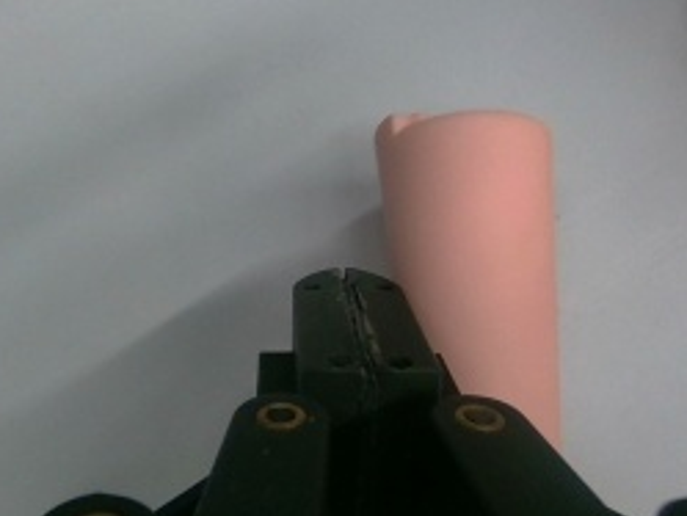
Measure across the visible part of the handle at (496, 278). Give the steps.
Actual size ≈ 2.5 cm
Edges: (401, 283), (555, 276)
Size in the image = sqrt((555 - 401)^2 + (283 - 276)^2) = 154 px
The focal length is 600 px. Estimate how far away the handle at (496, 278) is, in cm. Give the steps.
Depth = focal length * actual size / size in the image = 600 * 2.5 / 154 = 9.7 cm
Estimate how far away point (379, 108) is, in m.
0.137
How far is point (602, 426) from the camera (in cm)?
12.1
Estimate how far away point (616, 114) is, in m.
0.140
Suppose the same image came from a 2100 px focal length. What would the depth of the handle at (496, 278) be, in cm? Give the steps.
Depth = focal length * actual size / size in the image = 2100 * 2.5 / 154 = 34.1 cm
